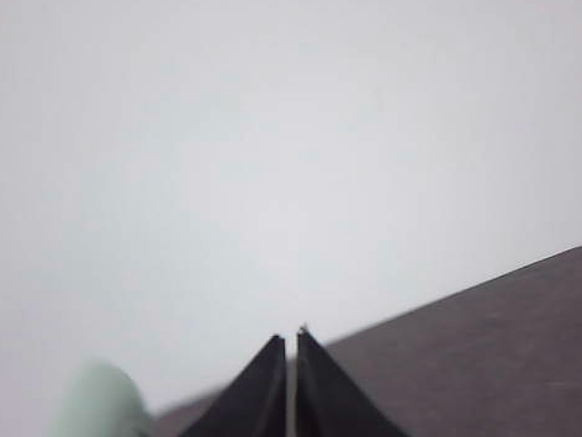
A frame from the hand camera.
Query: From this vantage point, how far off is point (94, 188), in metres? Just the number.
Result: 0.685
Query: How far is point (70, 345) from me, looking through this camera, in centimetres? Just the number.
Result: 72.7
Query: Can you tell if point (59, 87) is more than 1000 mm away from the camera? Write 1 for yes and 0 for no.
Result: 0
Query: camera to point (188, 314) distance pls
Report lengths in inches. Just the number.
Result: 29.1
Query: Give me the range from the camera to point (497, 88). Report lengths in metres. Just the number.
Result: 0.711
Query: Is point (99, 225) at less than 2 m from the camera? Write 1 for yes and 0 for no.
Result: 1
